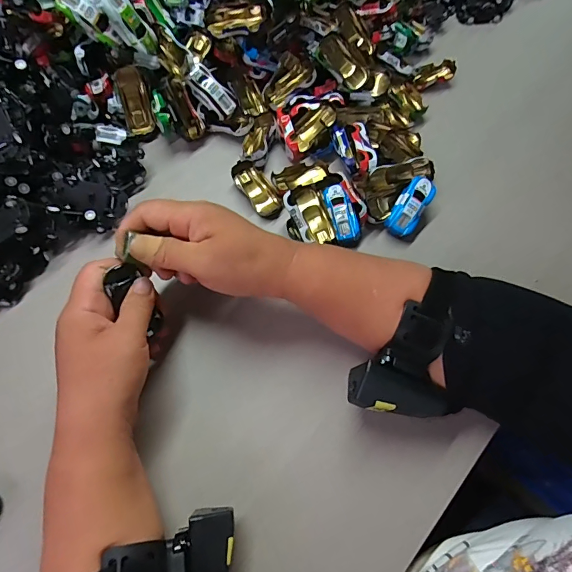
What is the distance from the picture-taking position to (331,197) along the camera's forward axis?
413 mm

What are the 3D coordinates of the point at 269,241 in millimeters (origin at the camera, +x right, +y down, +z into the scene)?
(-13, -33, 309)

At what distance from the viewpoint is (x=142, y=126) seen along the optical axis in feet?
1.485

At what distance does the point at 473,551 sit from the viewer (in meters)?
0.278

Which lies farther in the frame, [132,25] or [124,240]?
[132,25]

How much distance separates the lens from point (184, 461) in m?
0.318

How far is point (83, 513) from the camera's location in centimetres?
24.4

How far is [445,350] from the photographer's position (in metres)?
0.295

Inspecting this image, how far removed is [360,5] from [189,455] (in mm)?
524

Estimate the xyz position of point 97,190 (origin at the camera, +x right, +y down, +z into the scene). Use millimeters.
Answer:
(-181, -92, 390)

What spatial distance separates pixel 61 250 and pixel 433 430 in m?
0.380

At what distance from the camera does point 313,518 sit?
31.1cm

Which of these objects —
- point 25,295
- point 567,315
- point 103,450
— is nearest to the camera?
point 103,450

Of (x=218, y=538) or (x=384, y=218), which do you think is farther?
(x=384, y=218)

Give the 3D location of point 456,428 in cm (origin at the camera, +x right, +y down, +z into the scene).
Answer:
(14.3, 11.9, 34.2)

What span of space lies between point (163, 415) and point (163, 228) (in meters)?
0.152

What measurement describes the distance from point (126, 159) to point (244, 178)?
0.399ft

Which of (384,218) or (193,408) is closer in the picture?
(193,408)

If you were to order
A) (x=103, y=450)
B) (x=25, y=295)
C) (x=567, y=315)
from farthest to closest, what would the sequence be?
(x=25, y=295) > (x=567, y=315) > (x=103, y=450)

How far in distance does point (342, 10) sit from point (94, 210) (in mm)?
368

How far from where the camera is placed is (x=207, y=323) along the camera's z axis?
1.207ft

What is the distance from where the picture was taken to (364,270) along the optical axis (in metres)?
0.306

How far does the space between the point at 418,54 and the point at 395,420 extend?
1.527ft
